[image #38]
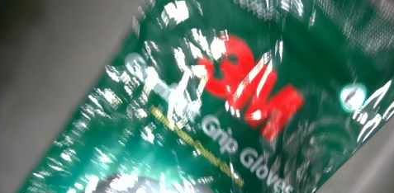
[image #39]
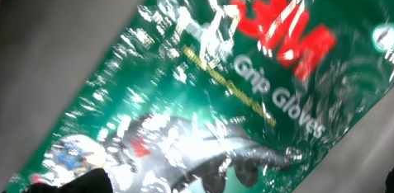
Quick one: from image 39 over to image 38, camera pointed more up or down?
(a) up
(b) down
a
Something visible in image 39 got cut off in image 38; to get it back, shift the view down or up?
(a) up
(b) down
b
